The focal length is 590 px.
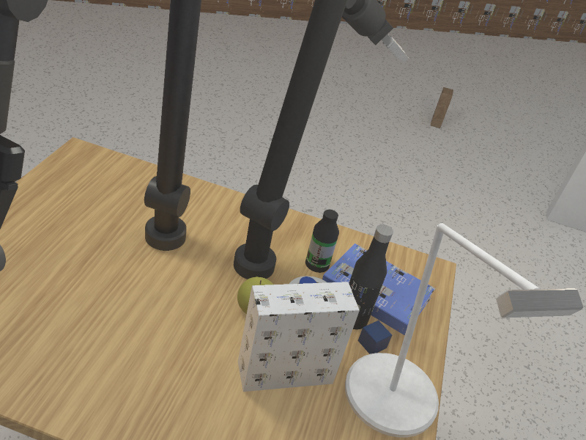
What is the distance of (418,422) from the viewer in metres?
0.99

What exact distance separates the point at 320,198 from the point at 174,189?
4.781 ft

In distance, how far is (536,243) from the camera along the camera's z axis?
2.60m

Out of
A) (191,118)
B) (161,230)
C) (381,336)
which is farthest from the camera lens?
(191,118)

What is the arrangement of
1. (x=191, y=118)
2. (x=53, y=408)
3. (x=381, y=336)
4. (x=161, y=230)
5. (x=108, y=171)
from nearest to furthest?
(x=53, y=408), (x=381, y=336), (x=161, y=230), (x=108, y=171), (x=191, y=118)

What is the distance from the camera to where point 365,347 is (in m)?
1.12

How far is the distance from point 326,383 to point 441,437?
2.896 feet

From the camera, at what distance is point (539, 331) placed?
7.129 ft

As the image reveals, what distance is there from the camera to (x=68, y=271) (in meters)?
1.14

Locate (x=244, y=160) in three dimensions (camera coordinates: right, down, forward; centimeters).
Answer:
(-22.2, -27.2, 269.5)

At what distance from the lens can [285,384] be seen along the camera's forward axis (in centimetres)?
101.5

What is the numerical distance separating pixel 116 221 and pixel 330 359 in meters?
0.57

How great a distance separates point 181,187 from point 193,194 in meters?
0.22

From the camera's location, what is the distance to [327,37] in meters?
0.98

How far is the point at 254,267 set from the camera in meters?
1.19

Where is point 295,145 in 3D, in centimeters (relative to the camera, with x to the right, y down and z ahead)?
(0.5, -13.4, 106.7)

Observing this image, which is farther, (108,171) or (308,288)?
(108,171)

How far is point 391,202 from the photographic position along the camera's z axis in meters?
2.64

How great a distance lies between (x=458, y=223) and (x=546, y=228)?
0.43 meters

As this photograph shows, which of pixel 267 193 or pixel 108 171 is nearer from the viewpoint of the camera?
pixel 267 193

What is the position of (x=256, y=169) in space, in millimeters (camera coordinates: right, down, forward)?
(-162, -225, 2654)

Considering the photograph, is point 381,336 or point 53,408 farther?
point 381,336

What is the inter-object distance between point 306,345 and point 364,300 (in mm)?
192
